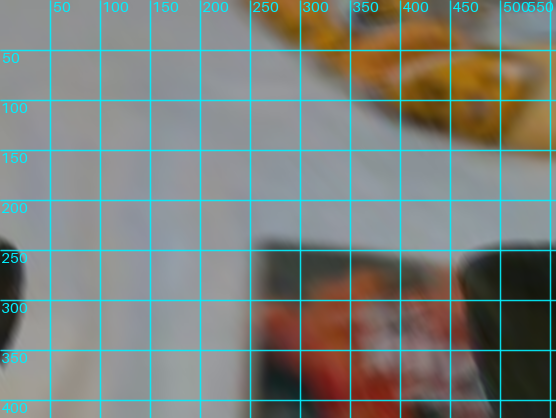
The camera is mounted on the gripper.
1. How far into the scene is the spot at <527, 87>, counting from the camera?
Roughly 0.550 m from the viewpoint.
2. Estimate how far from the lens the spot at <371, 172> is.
0.468 m from the camera.
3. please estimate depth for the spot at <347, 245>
That's 0.399 m.
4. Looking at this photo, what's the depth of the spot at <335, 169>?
0.466 m from the camera.
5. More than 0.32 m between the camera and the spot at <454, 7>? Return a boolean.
true
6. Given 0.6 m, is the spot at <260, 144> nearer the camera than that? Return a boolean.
true
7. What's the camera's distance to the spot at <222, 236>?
Its depth is about 0.388 m.
